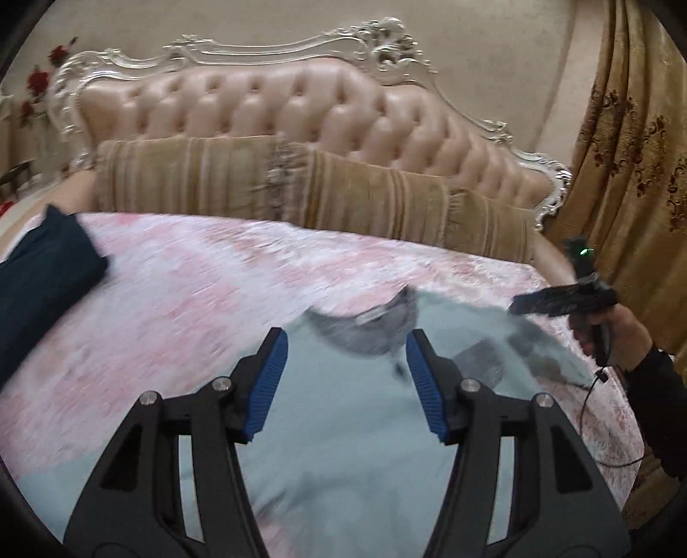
Based on this photo, what's the distance between the striped pillows @ (300, 189) and the spot at (496, 230)? Tell me briefly. -> Approximately 71.6 centimetres.
From the viewpoint of this shot, is the spot at (480, 259) under 82 centimetres away? Yes or no? -> Yes
What's nearer the camera in this picture, the spot at (335, 182) or the chest pocket? Tell me briefly. -> The chest pocket is closest.
Give the pixel coordinates of a grey neckband. -> (369, 330)
